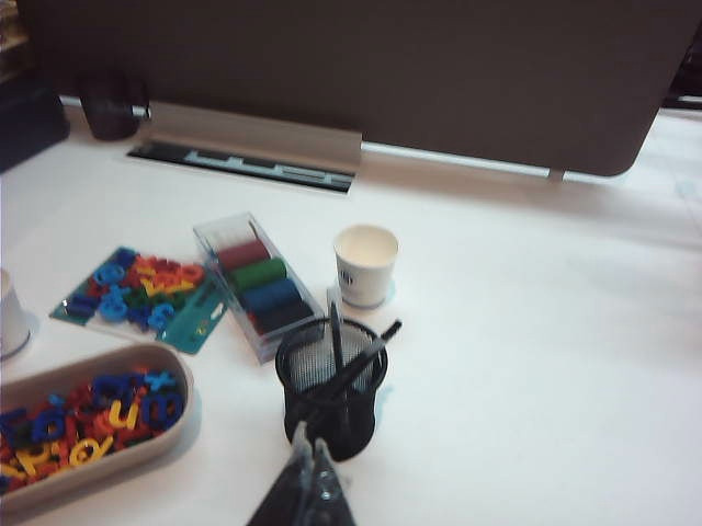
Operator: Test: the white paper cup width greater than 1.7 in?
Robot: Yes
Operator: From where the camera stands, is the white paper cup or the pen container closer? Tell me briefly.
Robot: Going with the pen container.
Operator: What is the true length of the white paper cup, not its size in pixels, in inches? Round it. Tell me briefly.
Robot: 4 in, roughly.
Operator: camera to the beige tray distance pls
Report lengths in inches. Round it. Tell me briefly.
Robot: 17 in, roughly.
